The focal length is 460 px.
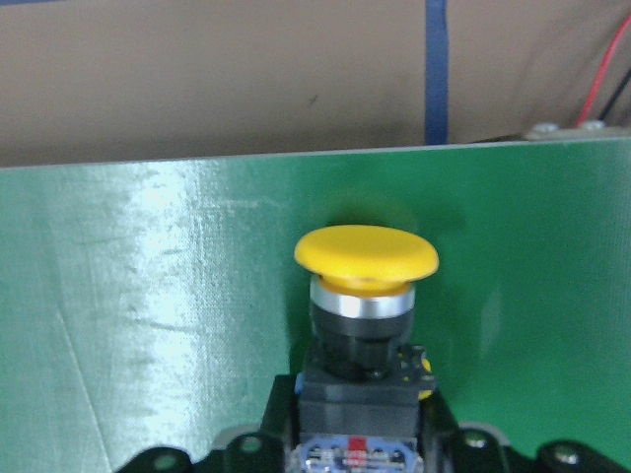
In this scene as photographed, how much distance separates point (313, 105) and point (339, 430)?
0.469 feet

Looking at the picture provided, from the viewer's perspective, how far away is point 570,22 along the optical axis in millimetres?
201

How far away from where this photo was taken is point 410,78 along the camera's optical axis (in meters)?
0.209

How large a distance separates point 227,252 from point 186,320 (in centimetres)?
2.8

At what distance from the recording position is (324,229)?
14.3 cm

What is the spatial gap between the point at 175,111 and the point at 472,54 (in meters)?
0.139

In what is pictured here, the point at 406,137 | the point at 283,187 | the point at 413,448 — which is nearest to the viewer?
the point at 413,448

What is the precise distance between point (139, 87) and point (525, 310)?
0.193m

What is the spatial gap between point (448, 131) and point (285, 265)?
0.354 ft

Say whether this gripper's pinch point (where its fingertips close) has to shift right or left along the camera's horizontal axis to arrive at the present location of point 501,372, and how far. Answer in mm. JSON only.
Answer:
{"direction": "right", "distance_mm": 50}

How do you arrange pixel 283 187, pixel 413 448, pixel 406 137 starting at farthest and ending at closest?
pixel 406 137 > pixel 283 187 > pixel 413 448

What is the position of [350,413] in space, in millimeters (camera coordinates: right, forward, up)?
(9, 128, -49)

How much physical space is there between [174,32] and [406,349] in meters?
0.176

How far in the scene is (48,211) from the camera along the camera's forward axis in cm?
15.6

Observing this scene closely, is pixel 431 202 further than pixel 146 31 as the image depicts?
No

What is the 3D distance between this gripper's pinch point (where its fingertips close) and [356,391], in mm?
36

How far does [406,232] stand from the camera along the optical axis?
0.140 m

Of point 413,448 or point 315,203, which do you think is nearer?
point 413,448

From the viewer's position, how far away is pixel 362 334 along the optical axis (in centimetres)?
12.5

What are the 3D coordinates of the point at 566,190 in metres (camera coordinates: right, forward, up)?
(0.078, 0.144, 0.014)

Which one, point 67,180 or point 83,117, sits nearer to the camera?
point 67,180

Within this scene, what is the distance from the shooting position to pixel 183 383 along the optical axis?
0.529 ft

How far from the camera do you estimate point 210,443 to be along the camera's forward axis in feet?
0.537

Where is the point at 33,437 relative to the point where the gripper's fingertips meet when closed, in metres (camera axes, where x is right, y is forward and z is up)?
(-0.116, 0.007, -0.016)

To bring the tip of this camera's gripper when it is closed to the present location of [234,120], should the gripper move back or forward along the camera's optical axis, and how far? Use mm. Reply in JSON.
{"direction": "forward", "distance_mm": 57}

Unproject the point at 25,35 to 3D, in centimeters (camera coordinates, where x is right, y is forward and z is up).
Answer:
(-14.0, 21.8, 9.6)

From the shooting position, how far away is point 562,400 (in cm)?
15.4
